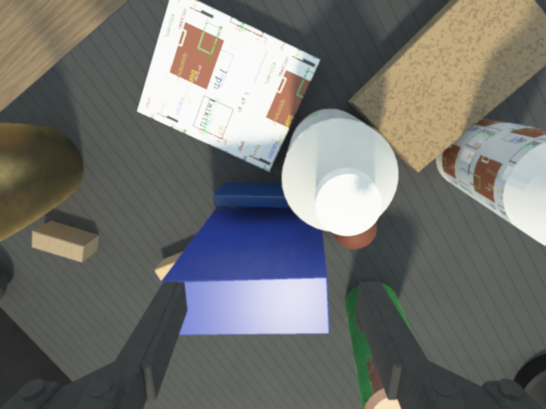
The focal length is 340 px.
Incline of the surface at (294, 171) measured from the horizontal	57 deg
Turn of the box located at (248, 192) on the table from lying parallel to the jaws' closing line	1 deg
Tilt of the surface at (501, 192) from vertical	1 deg
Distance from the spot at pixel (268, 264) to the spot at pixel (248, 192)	9.0 cm
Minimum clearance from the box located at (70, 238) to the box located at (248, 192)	14.6 cm
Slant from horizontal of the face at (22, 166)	87 deg
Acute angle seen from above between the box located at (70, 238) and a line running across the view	16 deg
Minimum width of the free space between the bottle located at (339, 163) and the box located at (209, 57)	0.5 cm
